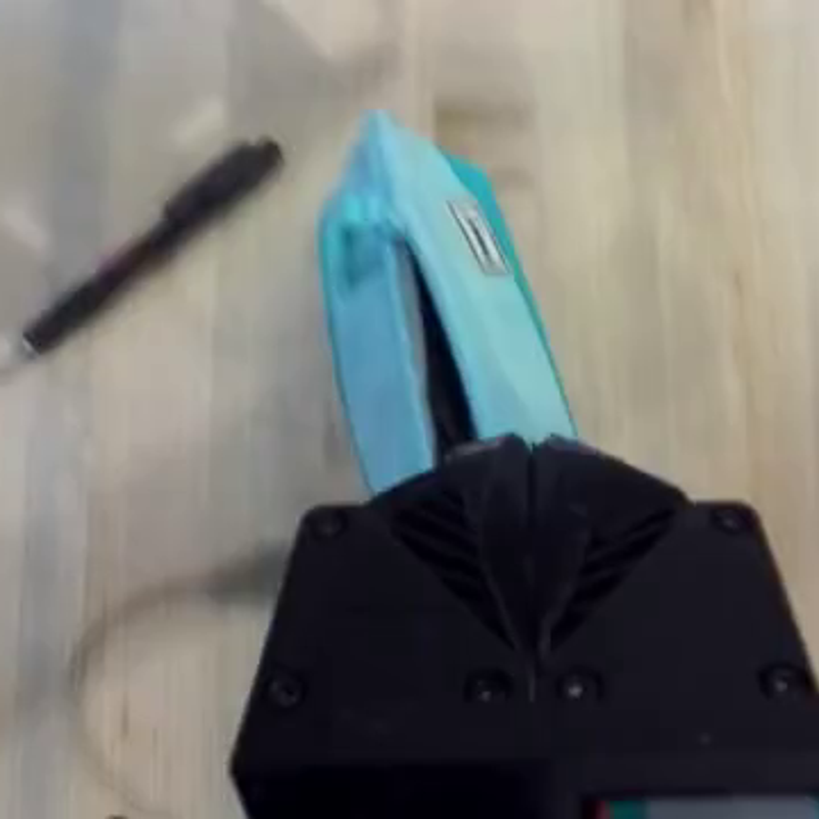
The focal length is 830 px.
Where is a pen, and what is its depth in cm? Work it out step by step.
Pixel: (249, 162)
Endpoints: (7, 357), (273, 144)
Apparent span = sqrt((273 - 7)^2 + (357 - 144)^2) = 341 px
Real span ≈ 13.8 cm
Distance = focal length * real span / apparent span = 830 * 13.8 / 341 = 33.6 cm
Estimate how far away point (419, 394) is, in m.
0.267
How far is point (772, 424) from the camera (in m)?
0.393
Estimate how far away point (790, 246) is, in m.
0.406
